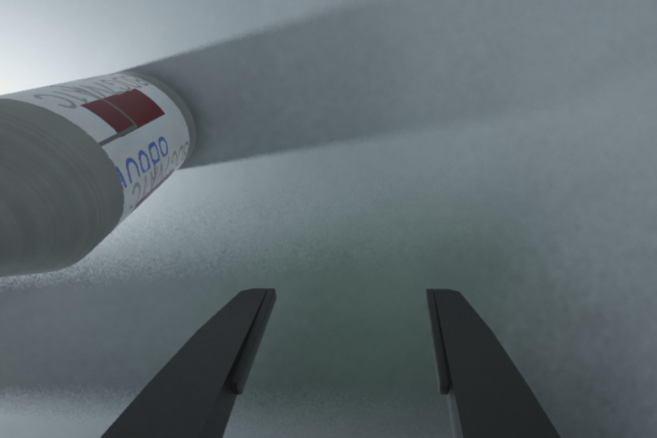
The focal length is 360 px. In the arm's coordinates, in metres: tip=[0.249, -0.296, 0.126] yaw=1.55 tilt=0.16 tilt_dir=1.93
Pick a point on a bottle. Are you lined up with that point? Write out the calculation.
Bottle: pixel (81, 164)
Spot straight below the gripper: (334, 148)
Error right in the image ≈ -0.095 m
Error up in the image ≈ 0.031 m, after correcting for the viewing angle (in raw pixels, the point is below the landing spot)
Image right, in the arm's axes = (cos(yaw), sin(yaw)) = (cos(1.55), sin(1.55)) = (0.021, 1.000)
Image up, in the arm's axes = (-sin(yaw), cos(yaw)) = (-1.000, 0.021)
Move = error right × image right + error up × image up = -0.095 × (0.021, 1.000) + 0.031 × (-1.000, 0.021) = (-0.033, -0.094) m
Target = tip + move = (0.249, -0.296) + (-0.033, -0.094) = (0.216, -0.390) m
Distance to move = √((-0.033)² + (-0.094)²) = 0.100 m
Lined up (within 0.02 m)? 0.100 ≥ 0.02, so no
